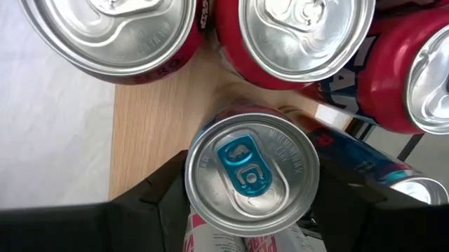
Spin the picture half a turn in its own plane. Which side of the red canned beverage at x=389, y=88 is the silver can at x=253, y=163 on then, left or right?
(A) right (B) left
A
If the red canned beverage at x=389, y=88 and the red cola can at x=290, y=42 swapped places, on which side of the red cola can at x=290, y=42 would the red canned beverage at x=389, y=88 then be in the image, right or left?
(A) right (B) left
B
